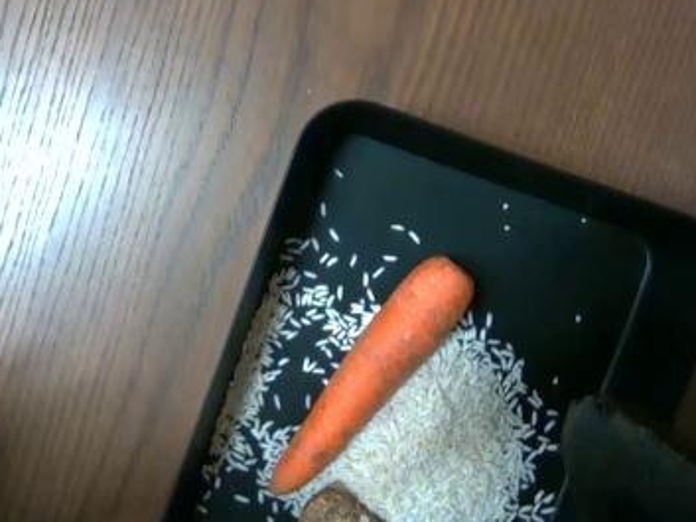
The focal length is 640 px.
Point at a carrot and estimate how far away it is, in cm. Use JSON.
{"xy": [415, 322], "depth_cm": 27.7}
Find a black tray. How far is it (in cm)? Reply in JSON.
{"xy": [600, 257], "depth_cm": 29.8}
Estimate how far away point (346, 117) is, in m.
0.28
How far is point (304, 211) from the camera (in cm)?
30.2
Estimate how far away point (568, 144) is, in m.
0.30
